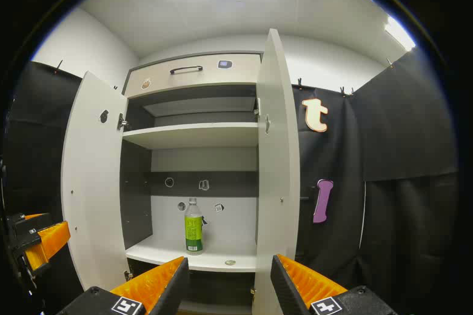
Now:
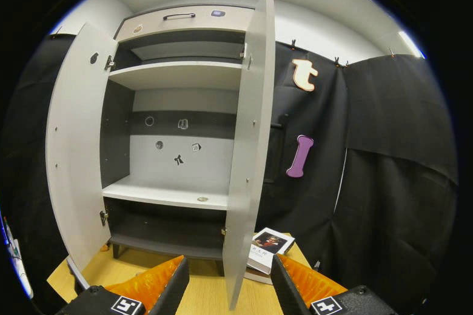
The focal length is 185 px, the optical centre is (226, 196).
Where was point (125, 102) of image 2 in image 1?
[143, 162]
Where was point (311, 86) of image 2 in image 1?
[323, 126]
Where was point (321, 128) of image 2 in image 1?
[339, 166]
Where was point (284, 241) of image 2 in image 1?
hidden
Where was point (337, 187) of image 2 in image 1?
[360, 225]
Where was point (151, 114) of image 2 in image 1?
[171, 175]
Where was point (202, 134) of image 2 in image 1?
[224, 194]
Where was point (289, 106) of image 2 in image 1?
[306, 152]
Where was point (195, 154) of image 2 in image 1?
[219, 215]
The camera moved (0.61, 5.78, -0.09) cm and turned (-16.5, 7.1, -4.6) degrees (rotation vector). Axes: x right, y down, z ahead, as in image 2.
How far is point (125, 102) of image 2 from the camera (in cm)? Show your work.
In image 1: (143, 162)
Lens distortion: too large to triangulate
Depth by eye ~ 54.2 cm
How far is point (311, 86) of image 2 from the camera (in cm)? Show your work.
In image 1: (323, 126)
Lens distortion: too large to triangulate
Depth by eye ~ 88.0 cm
